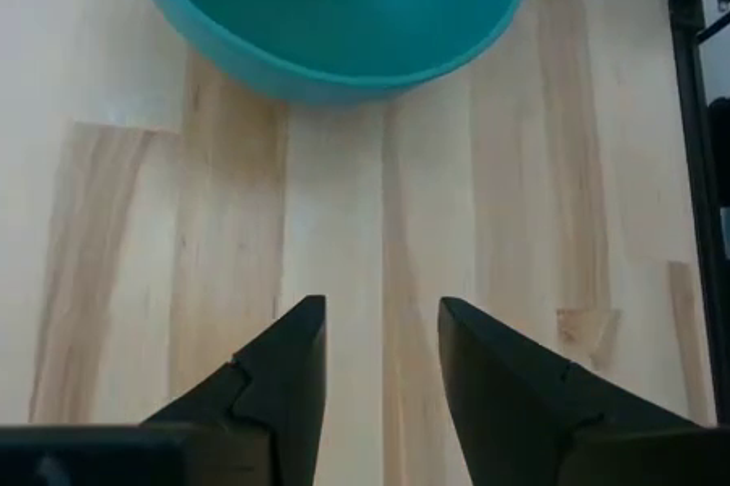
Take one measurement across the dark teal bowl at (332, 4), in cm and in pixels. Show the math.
True size ≈ 11.3 cm
Opposite edges: (167, 17), (512, 17)
Size in pixels = 512 - 167 = 345 px
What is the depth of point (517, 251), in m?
0.248
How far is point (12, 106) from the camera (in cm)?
19.3
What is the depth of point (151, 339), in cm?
19.4
